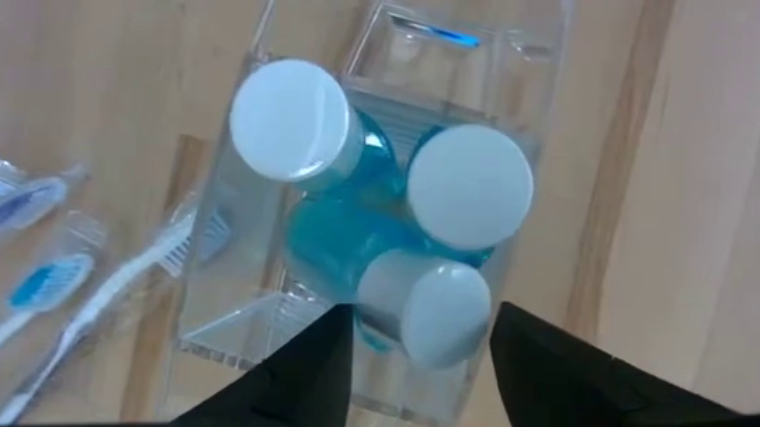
Aligning the claw with the blue-and-white toothbrush @ (x=18, y=209) in the tool frame takes 15 centimeters to the left and 1 centimeter up.
The forward offset of the blue-and-white toothbrush @ (x=18, y=209) from the gripper's fingertips along the gripper's axis is 7 centimeters.
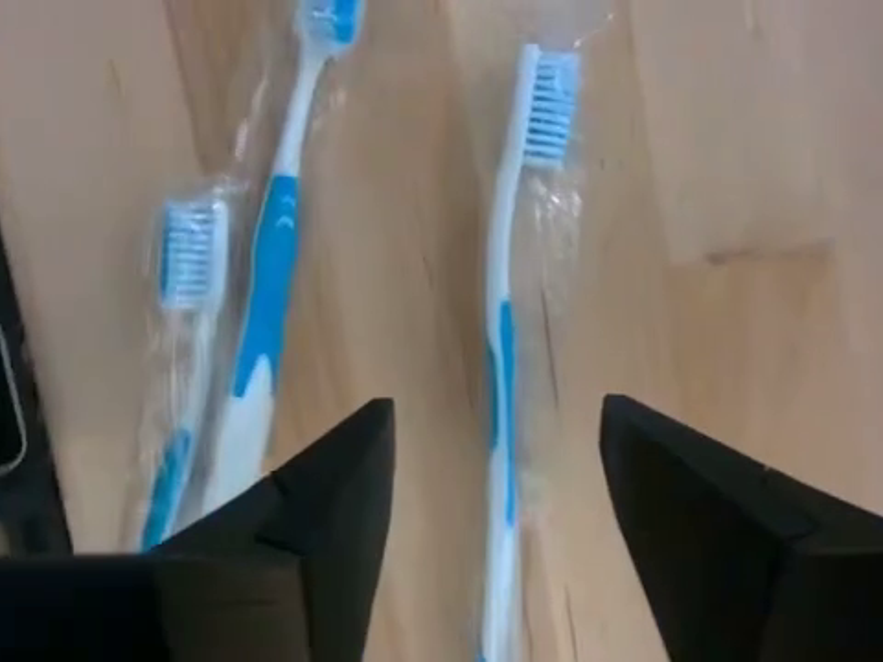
Aligning the claw with the handle @ (x=241, y=447) in the tool frame takes 7 centimeters to the left and 4 centimeters down.
The forward offset of the pouched blue-and-white toothbrush @ (x=192, y=260) from the gripper's fingertips along the gripper's axis is 6 centimeters.
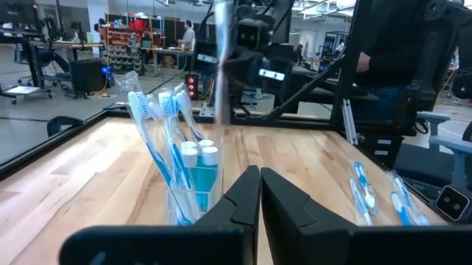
Aligning the claw with the toothbrush @ (x=397, y=203) in the tool frame takes 26 centimeters to the right and 19 centimeters down.
The forward offset of the toothbrush @ (x=397, y=203) from the gripper's fingertips along the gripper's axis is 24 centimeters.
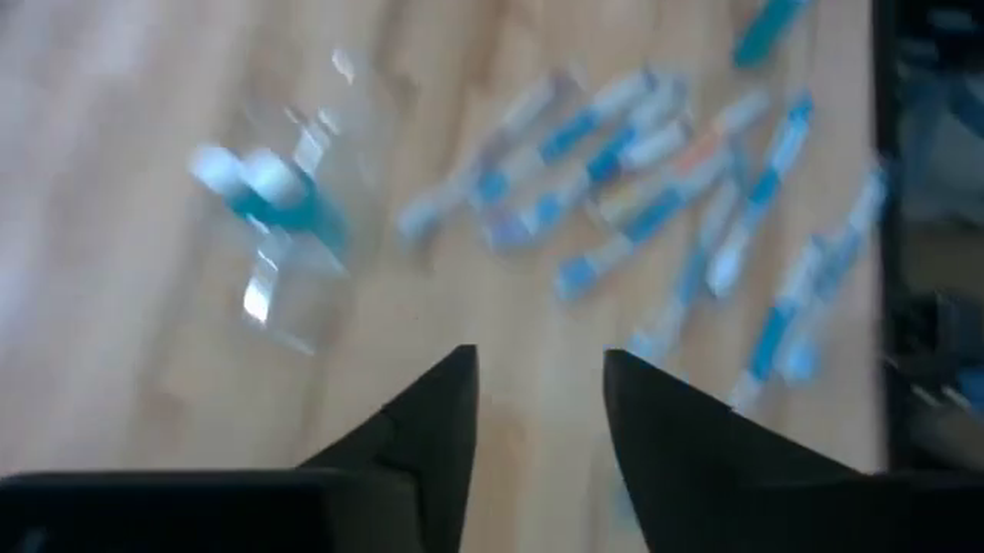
Aligning the claw with the toothbrush @ (x=794, y=128) in the tool frame takes 22 centimeters to the right and 4 centimeters up.
The forward offset of the white cap @ (x=268, y=174) from the gripper's fingertips along the gripper's axis is 20 centimeters.
